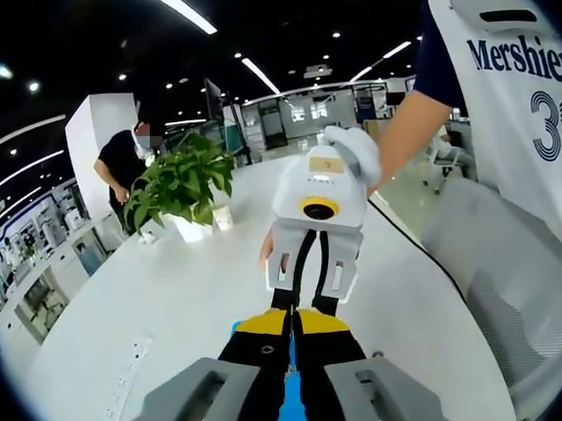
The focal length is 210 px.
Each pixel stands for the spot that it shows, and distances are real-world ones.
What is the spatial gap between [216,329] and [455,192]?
0.52m

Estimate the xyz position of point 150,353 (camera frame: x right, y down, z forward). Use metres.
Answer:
(-0.248, 0.261, 0.258)

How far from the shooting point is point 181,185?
1.656 ft

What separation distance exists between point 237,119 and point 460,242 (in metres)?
1.75

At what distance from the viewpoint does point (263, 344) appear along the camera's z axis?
7.3 centimetres

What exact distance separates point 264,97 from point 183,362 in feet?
19.43

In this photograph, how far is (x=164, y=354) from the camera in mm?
258

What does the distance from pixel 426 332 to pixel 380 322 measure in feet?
0.25

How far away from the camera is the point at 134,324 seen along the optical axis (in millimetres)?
331

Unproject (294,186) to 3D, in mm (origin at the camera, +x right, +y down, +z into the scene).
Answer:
(9, -16, 140)

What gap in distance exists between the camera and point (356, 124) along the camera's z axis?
520.6cm

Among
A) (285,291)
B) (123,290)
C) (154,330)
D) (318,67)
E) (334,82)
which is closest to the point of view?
(285,291)

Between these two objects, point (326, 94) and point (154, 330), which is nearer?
point (154, 330)

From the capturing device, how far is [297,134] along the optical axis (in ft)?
17.78

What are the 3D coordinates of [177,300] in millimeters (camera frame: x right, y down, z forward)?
(-237, 199, 397)

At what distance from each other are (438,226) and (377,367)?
0.42m

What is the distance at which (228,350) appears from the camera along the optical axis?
6.4 centimetres

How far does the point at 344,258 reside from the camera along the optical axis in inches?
6.76

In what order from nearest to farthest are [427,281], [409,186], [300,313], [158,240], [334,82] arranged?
[300,313] < [427,281] < [158,240] < [409,186] < [334,82]

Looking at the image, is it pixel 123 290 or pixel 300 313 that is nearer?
pixel 300 313

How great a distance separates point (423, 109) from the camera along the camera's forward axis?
0.22m

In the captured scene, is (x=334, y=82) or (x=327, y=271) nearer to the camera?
(x=327, y=271)

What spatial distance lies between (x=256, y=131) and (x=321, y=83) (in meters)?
2.30
